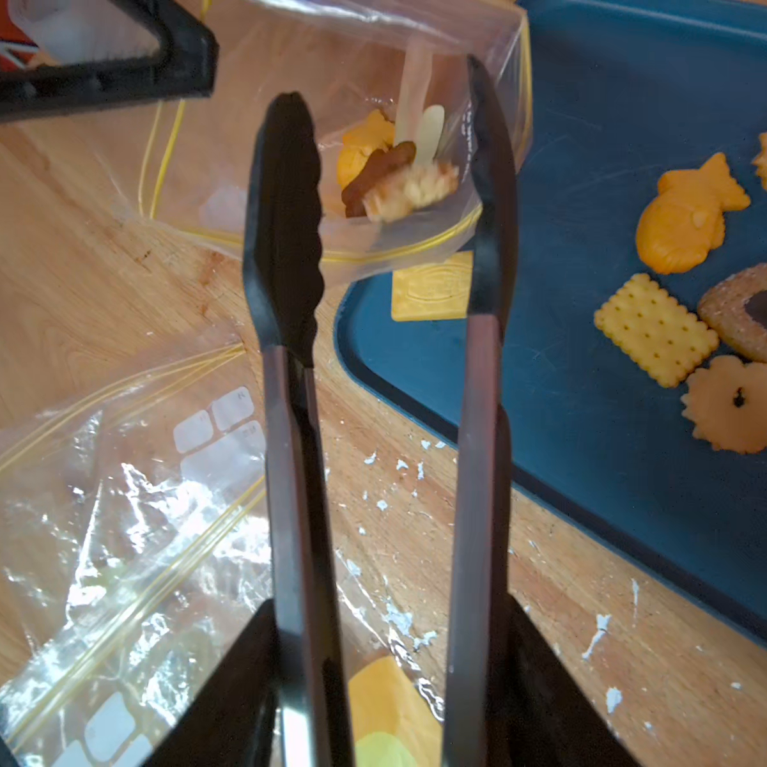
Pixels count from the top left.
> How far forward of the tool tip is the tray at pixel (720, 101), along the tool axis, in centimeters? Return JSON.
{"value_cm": 20.5}
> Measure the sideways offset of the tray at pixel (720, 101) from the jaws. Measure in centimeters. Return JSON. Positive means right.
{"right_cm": 17.5}
